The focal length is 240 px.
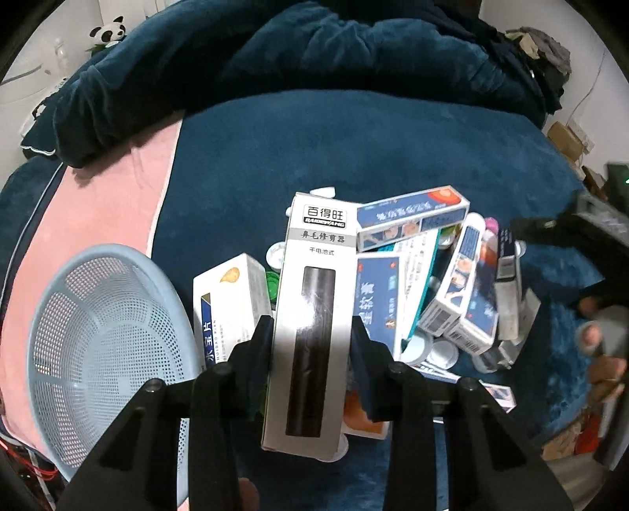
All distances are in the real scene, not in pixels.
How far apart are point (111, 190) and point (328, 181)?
14.89 inches

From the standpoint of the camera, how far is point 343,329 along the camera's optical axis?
10.9 centimetres

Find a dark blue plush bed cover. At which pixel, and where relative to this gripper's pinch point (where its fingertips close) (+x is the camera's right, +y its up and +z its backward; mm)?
(393, 142), offset (122, 218, -192)

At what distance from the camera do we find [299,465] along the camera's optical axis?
0.13 metres

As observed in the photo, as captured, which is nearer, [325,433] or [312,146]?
[325,433]

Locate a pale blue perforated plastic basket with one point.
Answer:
(102, 346)

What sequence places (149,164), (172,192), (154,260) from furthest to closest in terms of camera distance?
(149,164) > (172,192) > (154,260)

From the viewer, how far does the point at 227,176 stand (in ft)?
0.96

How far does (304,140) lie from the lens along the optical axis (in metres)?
0.33

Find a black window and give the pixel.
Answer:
(313, 315)

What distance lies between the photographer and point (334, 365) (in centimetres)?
10.4

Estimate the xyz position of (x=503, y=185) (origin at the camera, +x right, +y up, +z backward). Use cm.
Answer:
(30.2, 12.3, -28.3)

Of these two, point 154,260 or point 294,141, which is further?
point 294,141

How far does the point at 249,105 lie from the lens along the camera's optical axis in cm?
40.3

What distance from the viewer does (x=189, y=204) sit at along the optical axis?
0.27 m

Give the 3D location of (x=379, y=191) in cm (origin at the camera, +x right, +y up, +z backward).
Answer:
(7.7, 8.3, -26.9)

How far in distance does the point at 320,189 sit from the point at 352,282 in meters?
0.18

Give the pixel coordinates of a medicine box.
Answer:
(413,220)

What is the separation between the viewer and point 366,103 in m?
0.39

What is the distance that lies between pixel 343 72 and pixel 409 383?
0.56 m
